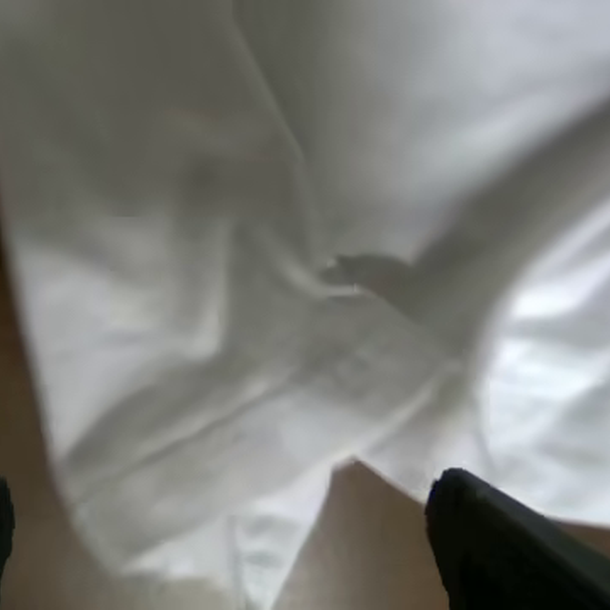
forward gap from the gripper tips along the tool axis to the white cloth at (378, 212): 7.3 cm
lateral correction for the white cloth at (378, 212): Right
